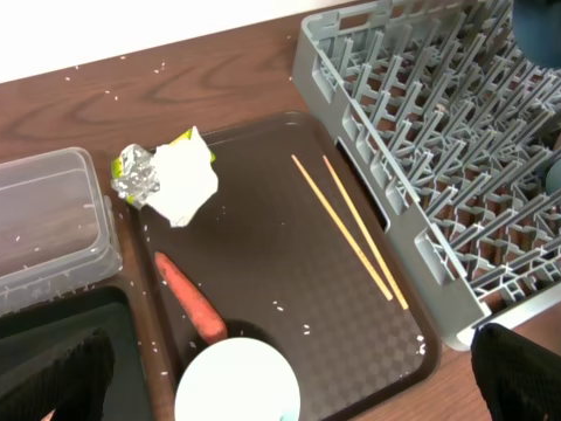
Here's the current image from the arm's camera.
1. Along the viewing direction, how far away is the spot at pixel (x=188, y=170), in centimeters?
49.5 cm, roughly.
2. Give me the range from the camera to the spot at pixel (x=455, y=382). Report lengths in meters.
About 0.431 m.
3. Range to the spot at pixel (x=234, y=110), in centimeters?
58.8 cm, roughly.
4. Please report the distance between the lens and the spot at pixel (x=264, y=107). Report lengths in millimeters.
595 mm or so.
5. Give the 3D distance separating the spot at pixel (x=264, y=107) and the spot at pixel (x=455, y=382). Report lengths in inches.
Around 18.0 in.
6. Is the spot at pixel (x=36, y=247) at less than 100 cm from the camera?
yes
